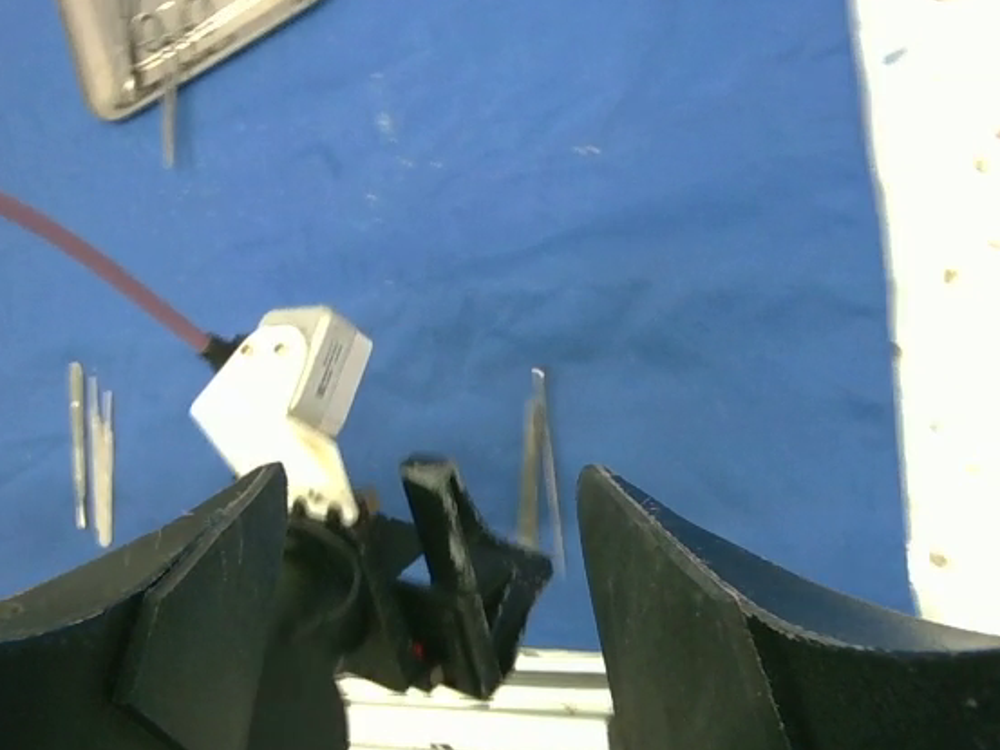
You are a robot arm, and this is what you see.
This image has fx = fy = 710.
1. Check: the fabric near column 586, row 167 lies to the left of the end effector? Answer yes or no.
No.
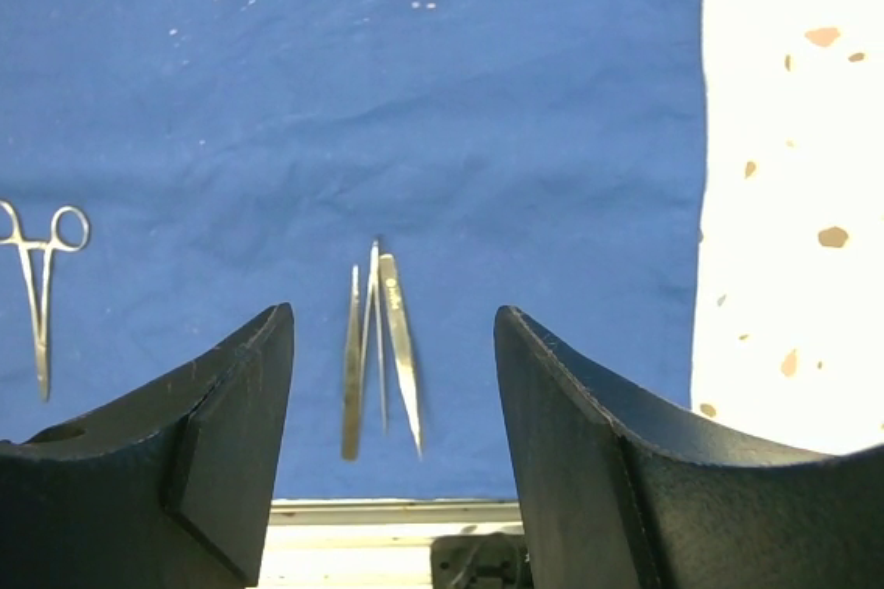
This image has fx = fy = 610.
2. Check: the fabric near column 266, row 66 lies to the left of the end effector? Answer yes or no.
Yes.
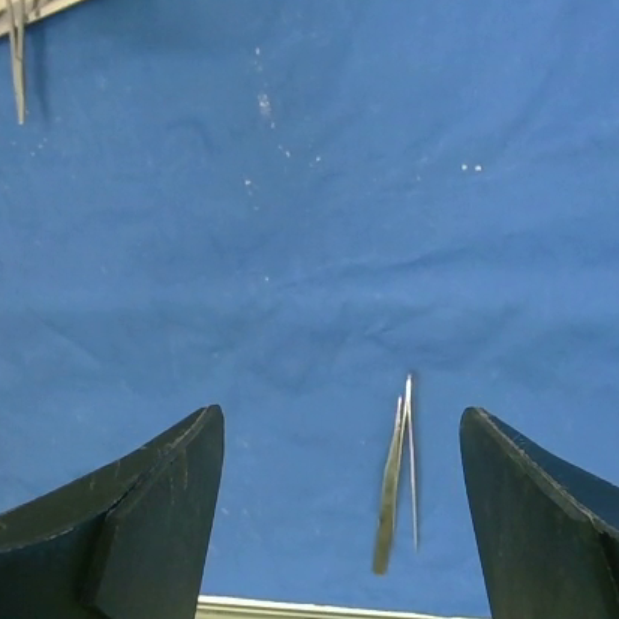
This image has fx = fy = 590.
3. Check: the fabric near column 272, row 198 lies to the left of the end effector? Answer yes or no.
Yes.
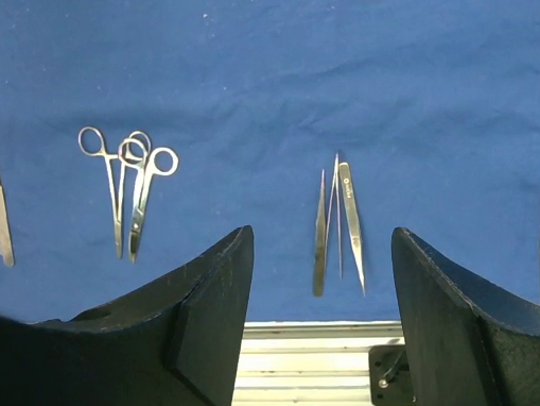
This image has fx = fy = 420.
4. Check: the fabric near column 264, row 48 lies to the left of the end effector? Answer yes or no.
Yes.
